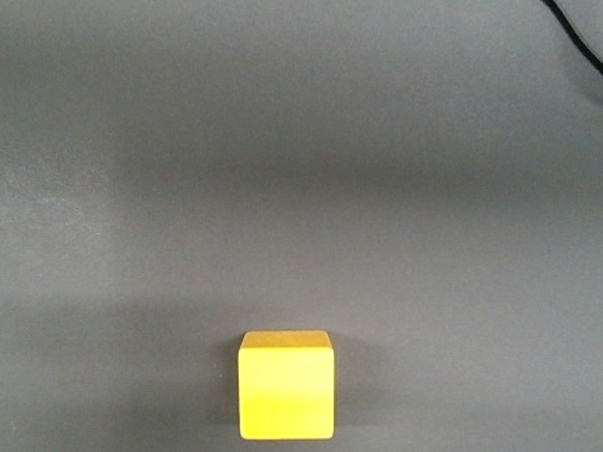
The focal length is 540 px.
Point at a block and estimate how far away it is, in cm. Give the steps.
Position in the image: (288, 385)
Opposite edges: (237, 385), (335, 385)
Span in the image = 335 - 237 = 98 px
Real span ≈ 5.1 cm
Distance from the camera = focal length * real span / span in the image = 540 * 5.1 / 98 = 28.1 cm
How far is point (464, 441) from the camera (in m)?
0.336
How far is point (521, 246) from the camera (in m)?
0.323
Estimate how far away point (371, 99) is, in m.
0.315
